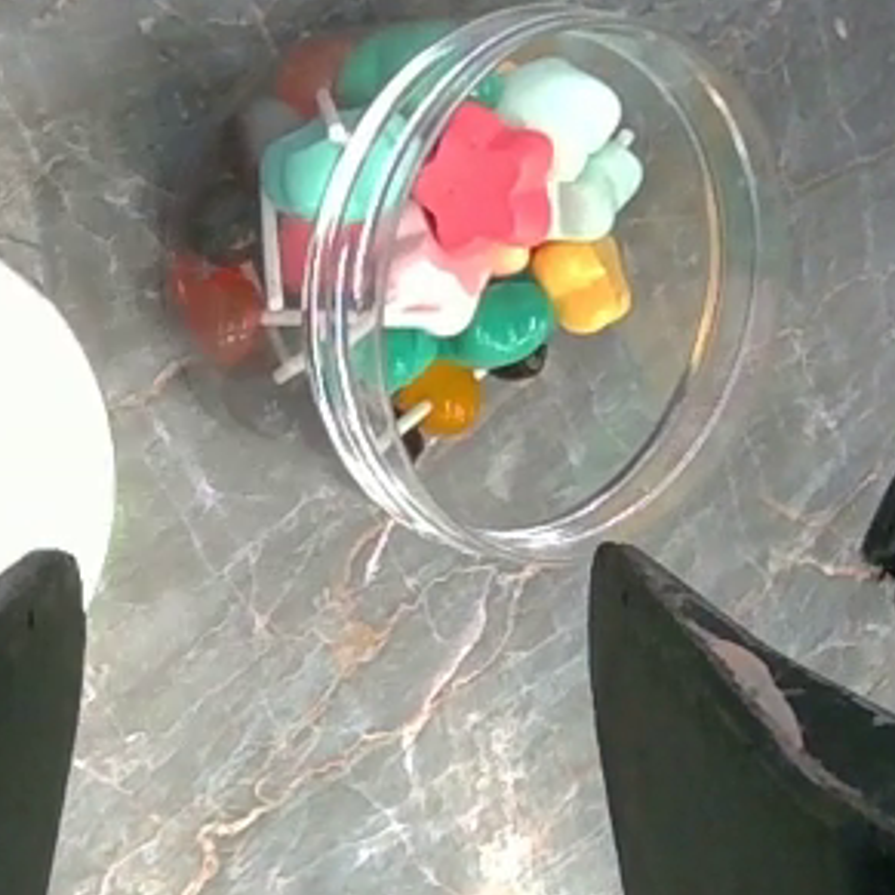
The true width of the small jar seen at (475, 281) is 0.10 metres.
